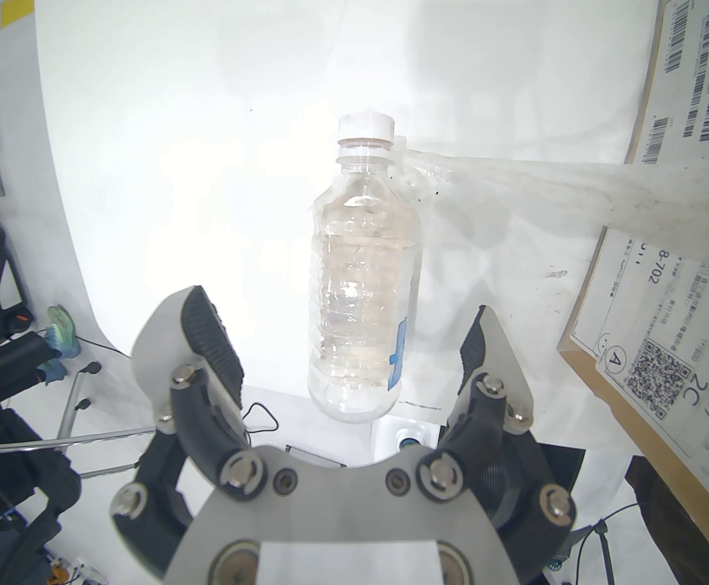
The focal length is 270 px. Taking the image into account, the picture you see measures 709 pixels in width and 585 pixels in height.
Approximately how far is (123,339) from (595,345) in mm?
426

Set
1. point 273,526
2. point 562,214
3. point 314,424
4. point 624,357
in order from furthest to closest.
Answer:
point 314,424 → point 562,214 → point 624,357 → point 273,526

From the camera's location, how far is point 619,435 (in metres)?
0.202

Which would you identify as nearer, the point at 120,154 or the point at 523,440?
the point at 523,440

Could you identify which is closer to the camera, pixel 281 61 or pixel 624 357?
pixel 624 357

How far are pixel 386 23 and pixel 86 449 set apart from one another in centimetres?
260.4

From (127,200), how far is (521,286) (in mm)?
326

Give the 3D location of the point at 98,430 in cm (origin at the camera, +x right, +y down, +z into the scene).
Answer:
(-152.4, 84.1, 152.4)

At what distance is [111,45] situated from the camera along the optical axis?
177 millimetres

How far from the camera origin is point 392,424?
23.56 inches

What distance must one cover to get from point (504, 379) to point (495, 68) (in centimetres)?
16.7

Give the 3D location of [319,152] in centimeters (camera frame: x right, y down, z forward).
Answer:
(-1.7, -9.5, 17.6)

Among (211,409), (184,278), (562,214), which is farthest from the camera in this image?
(184,278)

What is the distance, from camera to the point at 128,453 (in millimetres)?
1531

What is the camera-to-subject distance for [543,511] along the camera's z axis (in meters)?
0.061

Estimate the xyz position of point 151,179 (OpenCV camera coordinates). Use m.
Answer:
(-0.160, -0.095, 0.210)

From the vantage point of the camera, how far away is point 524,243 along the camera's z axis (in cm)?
16.9

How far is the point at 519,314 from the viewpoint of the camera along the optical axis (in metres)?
0.186

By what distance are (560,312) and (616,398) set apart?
6.5 centimetres

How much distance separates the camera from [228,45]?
0.163m

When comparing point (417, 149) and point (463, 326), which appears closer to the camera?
point (417, 149)

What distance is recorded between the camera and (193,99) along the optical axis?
18.0cm
